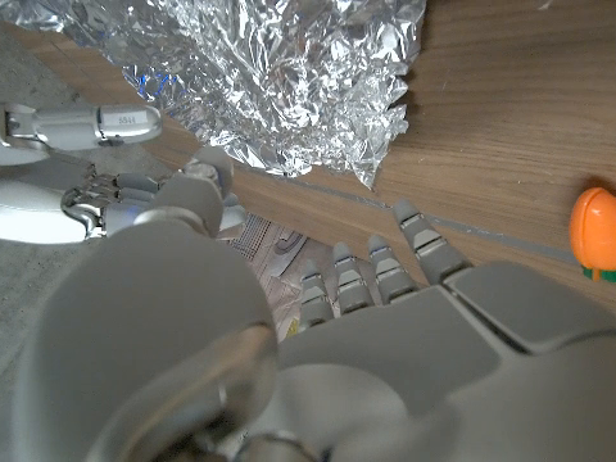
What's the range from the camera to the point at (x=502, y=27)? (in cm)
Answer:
15.1cm
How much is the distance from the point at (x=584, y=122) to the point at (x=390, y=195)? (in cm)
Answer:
20.2cm
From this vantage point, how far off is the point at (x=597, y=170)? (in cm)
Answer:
18.4cm
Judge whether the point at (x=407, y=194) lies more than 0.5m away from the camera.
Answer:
no
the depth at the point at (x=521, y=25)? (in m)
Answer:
0.145m
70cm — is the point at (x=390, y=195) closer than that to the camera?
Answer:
yes
